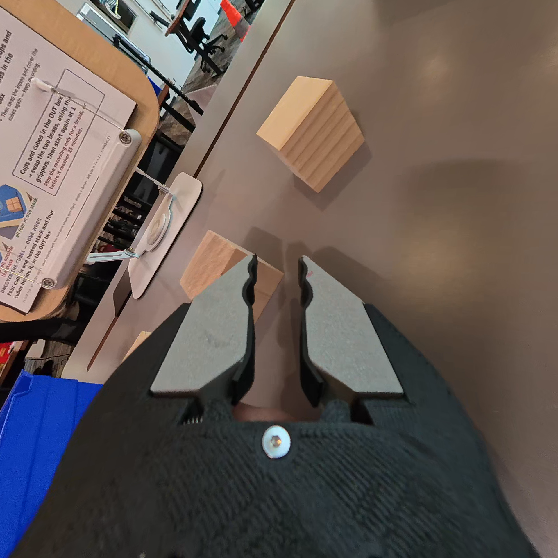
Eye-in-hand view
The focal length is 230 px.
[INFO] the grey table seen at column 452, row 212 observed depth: 12 cm
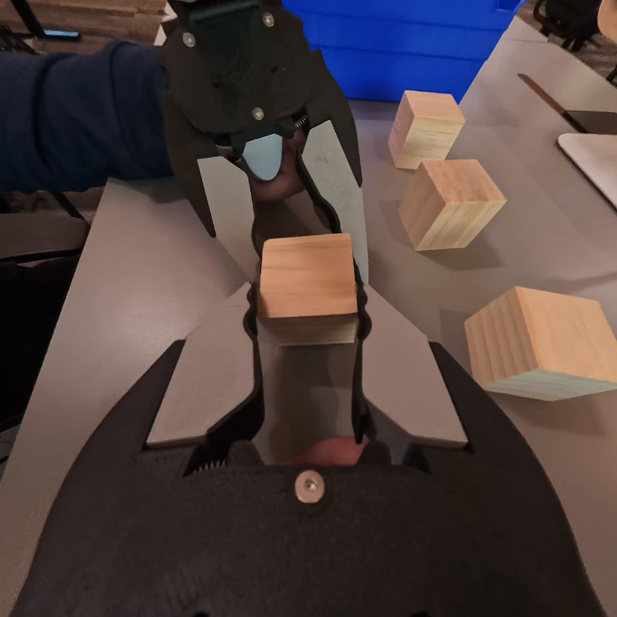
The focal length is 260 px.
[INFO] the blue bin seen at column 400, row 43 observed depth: 29 cm
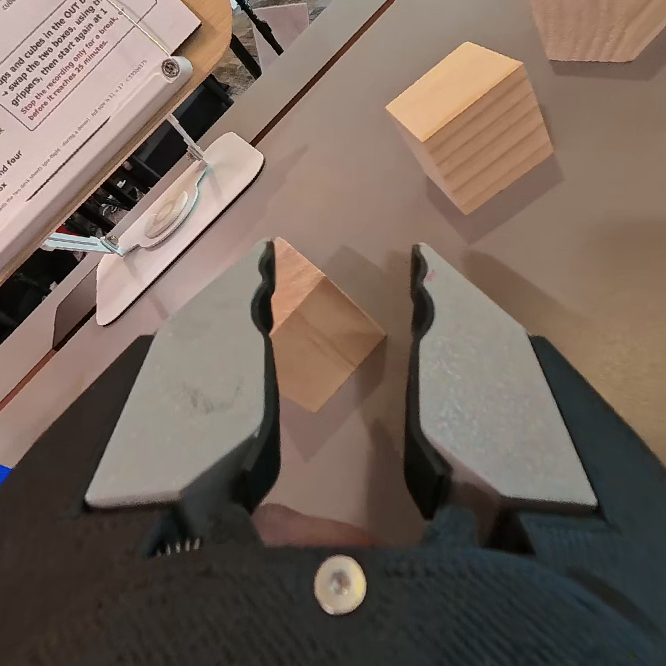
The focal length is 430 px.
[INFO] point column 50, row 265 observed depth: 175 cm
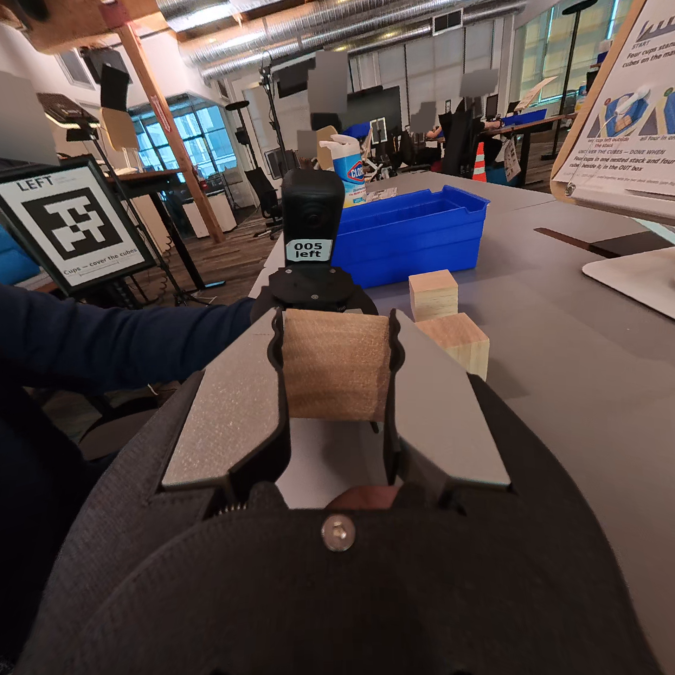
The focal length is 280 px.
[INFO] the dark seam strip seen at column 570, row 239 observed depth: 48 cm
